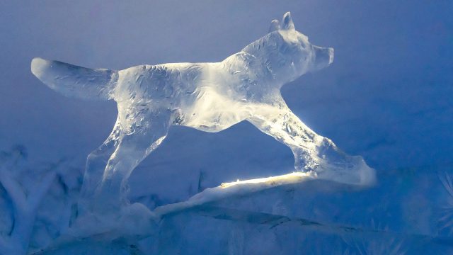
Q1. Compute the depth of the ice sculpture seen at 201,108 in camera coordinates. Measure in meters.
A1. 3.187

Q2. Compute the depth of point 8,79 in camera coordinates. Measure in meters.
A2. 3.734

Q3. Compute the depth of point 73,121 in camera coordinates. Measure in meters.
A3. 3.773

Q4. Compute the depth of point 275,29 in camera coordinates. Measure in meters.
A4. 3.374

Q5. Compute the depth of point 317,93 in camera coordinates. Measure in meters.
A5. 3.981

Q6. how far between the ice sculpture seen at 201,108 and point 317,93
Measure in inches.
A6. 39.2

